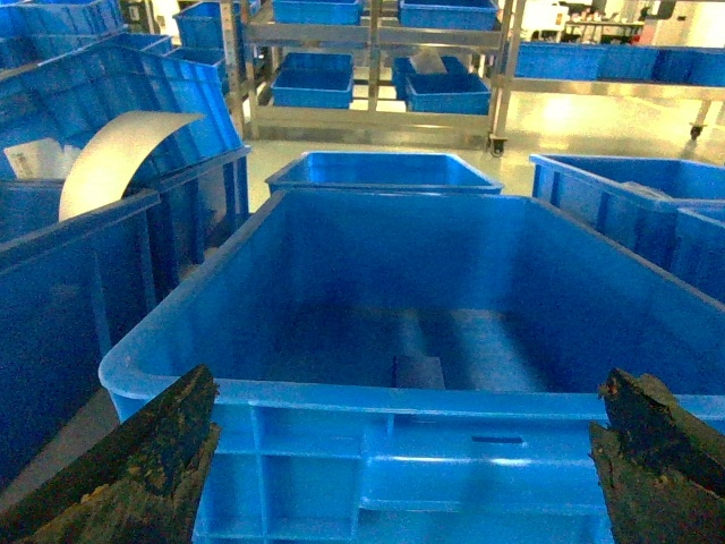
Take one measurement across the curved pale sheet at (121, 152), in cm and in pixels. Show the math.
Real span ≈ 16.2 cm
Endpoints: (59, 214), (162, 112)
Apparent span = √((162 − 59)² + (214 − 112)²) = 145 px
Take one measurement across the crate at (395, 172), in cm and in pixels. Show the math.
Real span ≈ 32.3 cm
Endpoints: (279, 171), (482, 173)
Apparent span = √((482 − 279)² + (173 − 171)²) = 203 px
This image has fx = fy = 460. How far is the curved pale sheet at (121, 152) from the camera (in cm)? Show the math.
Distance = focal length × real span / apparent span = 460 × 16.2 / 145 = 51.4 cm
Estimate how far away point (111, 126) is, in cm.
52.6
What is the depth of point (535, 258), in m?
0.526
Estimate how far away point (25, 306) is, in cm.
33.4
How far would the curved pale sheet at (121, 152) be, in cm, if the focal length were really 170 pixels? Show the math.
Distance = focal length × real span / apparent span = 170 × 16.2 / 145 = 19.0 cm
